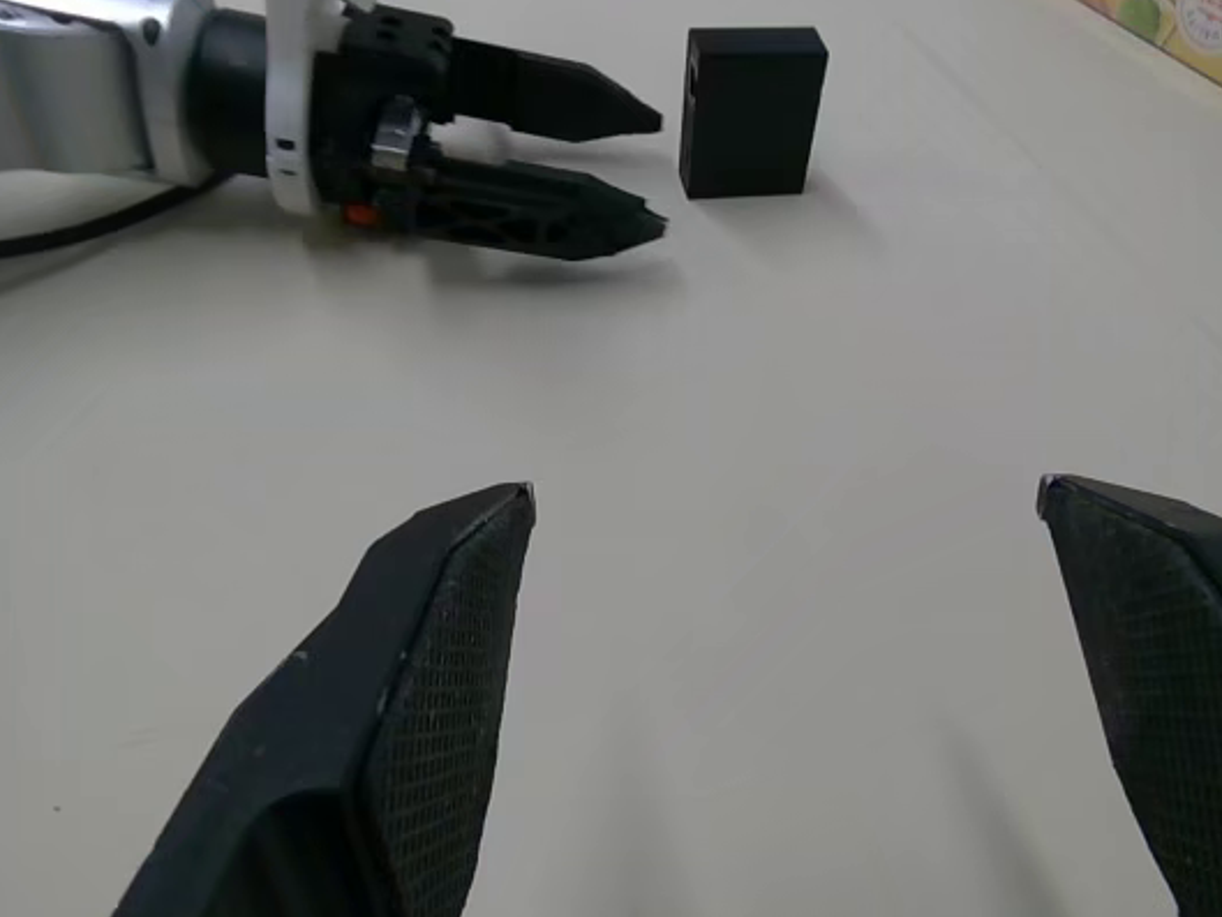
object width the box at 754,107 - 46 mm
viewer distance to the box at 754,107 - 302 mm
